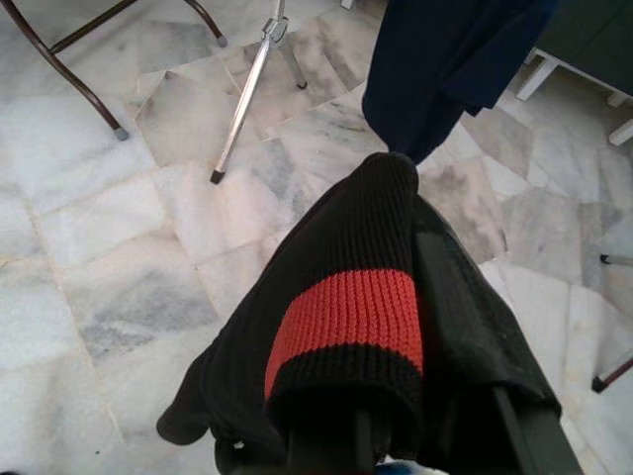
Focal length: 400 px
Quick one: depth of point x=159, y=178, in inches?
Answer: 38.6 in
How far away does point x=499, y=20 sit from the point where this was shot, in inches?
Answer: 22.4 in
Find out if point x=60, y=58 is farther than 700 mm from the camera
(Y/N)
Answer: Y
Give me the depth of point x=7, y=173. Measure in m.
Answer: 0.892 m
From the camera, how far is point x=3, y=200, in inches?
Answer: 34.1 in
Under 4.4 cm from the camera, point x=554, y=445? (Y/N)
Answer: N
